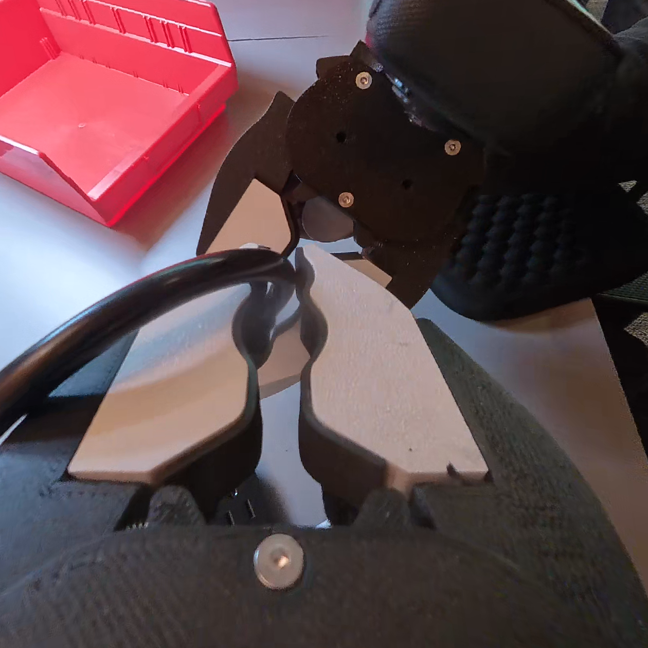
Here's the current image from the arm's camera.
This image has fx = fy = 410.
**Depth check: which is nearer the camera, point (120,307) or point (169,254)?**
point (120,307)

**Tell me the distance from the viewpoint to point (334,383). [centimetres] Say it as you would aloud.**
eight centimetres

**I want to know how far point (548,140) is from the camera. [centimetres] Say it as you would aloud.**
eight centimetres

**What's the distance from my viewpoint to point (416,483)? [centimetres] Say it as you would aloud.**
seven centimetres

**Compute the depth of point (388,475) in camera coordinates. [centimetres] Say it as you would aloud.**
seven centimetres

